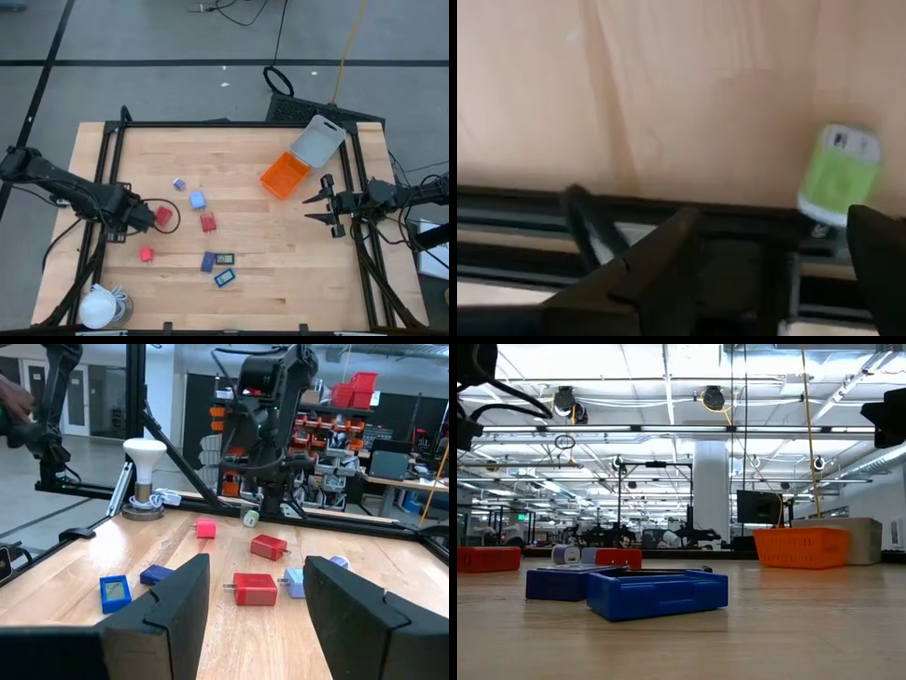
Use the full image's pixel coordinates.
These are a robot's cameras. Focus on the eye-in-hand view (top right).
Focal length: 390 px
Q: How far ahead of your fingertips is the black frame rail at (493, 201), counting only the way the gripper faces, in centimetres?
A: I'd say 11.6 cm.
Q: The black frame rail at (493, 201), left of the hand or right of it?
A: Pretty sure it's left.
